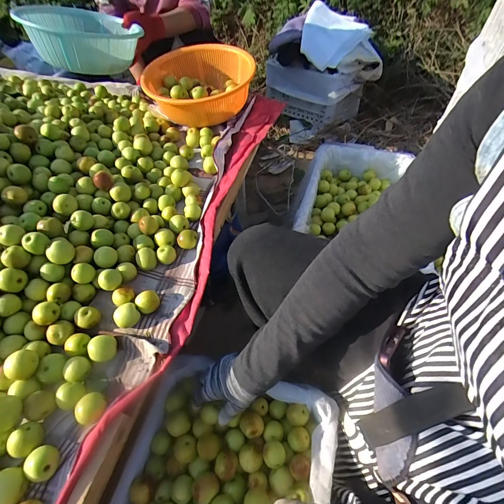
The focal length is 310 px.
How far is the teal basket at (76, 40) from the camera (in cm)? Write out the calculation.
Opposite edges: (10, 10), (142, 36)
Real size ≈ 33.3 cm
Size in the image = √((142 - 10)² + (36 - 10)²) = 135 px
Distance from the camera = focal length × real size / size in the image = 310 × 33.3 / 135 = 76.5 cm
